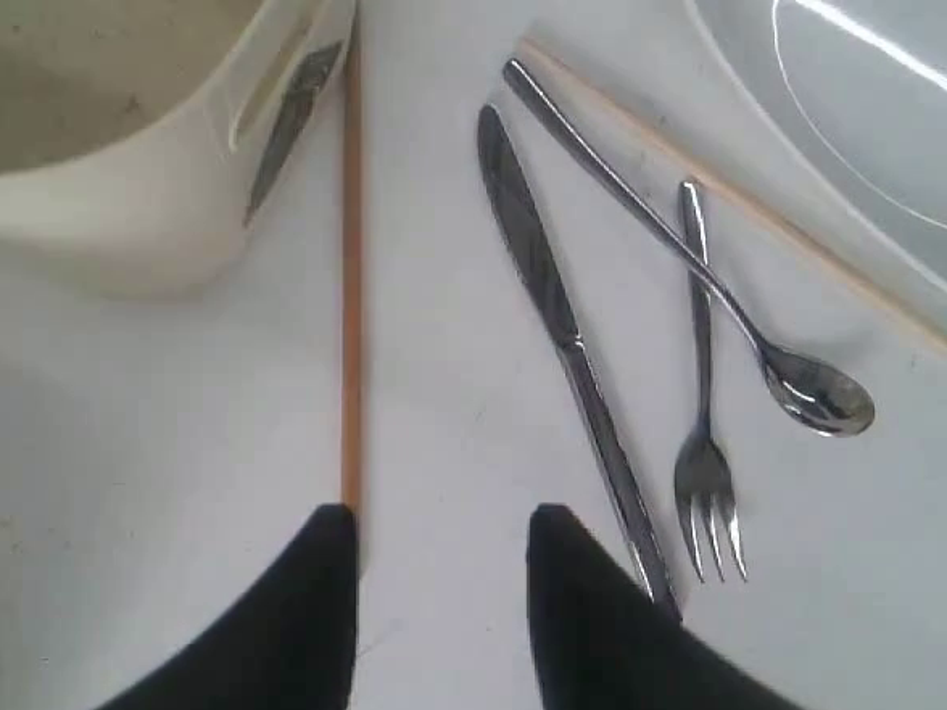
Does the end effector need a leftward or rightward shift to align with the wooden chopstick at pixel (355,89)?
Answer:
Left.
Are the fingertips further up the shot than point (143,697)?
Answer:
Yes.
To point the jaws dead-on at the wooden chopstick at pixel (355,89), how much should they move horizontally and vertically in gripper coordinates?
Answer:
Left: 33 millimeters and up: 58 millimeters.
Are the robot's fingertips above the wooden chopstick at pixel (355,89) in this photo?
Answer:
No.
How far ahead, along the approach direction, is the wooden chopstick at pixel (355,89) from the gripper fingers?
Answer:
Roughly 233 millimeters.
